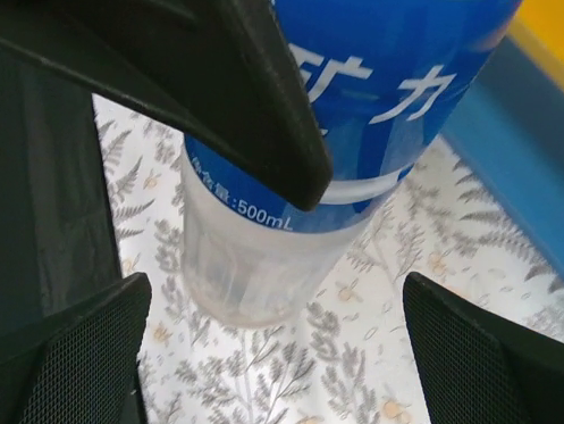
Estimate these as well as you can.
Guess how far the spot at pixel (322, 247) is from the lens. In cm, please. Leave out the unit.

12.9

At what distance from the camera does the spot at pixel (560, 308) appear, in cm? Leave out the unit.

33.6

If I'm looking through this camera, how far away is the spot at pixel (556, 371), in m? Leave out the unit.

0.069

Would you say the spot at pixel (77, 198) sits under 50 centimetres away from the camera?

Yes

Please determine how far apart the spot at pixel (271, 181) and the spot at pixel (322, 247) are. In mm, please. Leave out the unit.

52

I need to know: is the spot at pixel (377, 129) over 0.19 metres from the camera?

No

